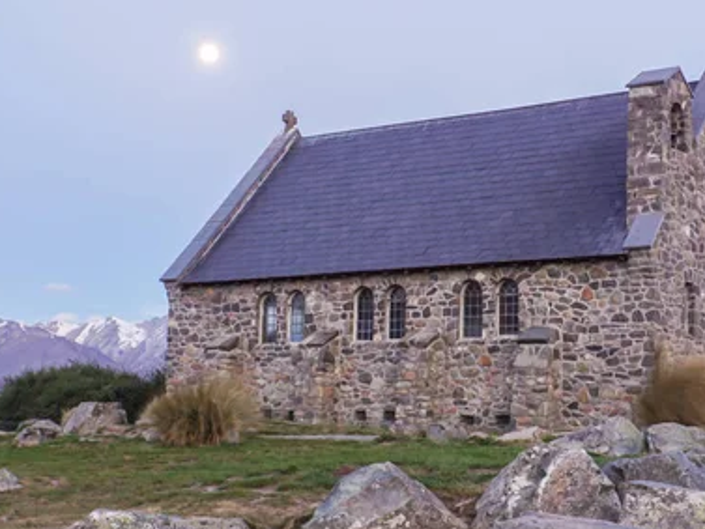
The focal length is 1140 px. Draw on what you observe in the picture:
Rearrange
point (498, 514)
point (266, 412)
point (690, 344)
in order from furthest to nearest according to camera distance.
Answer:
point (266, 412) → point (690, 344) → point (498, 514)

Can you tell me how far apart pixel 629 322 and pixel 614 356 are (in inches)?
34.9

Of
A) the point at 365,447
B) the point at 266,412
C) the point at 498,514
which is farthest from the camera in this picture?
the point at 266,412

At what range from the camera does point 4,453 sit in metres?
23.7

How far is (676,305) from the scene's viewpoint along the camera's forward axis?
26.4 meters

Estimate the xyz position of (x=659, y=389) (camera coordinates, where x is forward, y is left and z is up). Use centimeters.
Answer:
(2394, -655, -268)

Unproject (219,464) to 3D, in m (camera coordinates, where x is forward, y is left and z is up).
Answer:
(20.02, 2.33, -3.51)

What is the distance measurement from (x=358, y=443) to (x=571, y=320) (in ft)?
21.1

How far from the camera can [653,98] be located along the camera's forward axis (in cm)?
2600

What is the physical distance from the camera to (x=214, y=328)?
33673 millimetres

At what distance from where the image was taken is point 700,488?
13.4 m

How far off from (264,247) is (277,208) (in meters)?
2.13

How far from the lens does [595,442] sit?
63.8 feet

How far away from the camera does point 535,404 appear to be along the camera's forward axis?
2631 centimetres

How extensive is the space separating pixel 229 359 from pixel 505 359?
28.9ft

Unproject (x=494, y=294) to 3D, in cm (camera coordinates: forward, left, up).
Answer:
(2803, -352, -74)

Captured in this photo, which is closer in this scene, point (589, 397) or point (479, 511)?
point (479, 511)

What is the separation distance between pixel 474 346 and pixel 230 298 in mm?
8395

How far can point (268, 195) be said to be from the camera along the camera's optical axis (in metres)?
36.4

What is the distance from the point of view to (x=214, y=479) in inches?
697

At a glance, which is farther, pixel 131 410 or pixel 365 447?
pixel 131 410

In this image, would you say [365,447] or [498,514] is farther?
[365,447]

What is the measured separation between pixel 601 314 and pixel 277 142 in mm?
15631
